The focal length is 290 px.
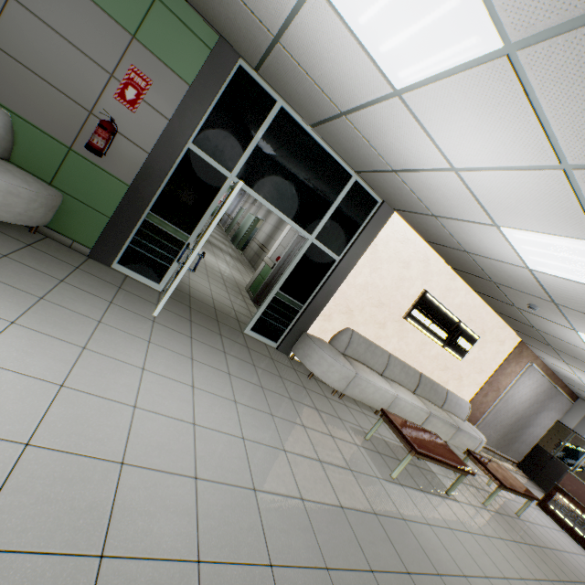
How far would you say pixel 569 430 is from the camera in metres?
9.68

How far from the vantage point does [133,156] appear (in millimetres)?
3777

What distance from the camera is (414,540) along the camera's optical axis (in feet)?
9.72

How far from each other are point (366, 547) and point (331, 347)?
3093mm

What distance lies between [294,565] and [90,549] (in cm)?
126

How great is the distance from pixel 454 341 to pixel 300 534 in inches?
239

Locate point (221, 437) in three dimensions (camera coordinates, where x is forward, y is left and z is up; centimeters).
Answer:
(254, 61, -126)

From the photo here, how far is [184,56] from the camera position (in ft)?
11.8

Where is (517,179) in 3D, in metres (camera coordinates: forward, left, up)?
(2.54, -1.96, 0.98)

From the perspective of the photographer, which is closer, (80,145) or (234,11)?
(234,11)

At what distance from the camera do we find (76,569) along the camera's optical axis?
1.27 m

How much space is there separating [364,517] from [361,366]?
2943mm

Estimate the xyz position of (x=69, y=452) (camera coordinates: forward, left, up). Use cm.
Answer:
(166, 127, -91)

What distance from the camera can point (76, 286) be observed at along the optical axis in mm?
3170

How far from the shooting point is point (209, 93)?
3777 millimetres

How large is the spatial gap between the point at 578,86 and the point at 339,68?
6.08 ft

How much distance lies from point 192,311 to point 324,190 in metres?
2.88

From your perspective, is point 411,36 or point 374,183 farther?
point 374,183

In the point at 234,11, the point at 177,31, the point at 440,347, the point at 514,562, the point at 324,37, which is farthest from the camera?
the point at 440,347

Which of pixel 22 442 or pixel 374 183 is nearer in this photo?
pixel 22 442

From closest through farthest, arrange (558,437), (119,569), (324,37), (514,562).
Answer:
(119,569), (324,37), (514,562), (558,437)

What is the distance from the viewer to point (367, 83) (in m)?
2.66

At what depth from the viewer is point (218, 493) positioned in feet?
6.68
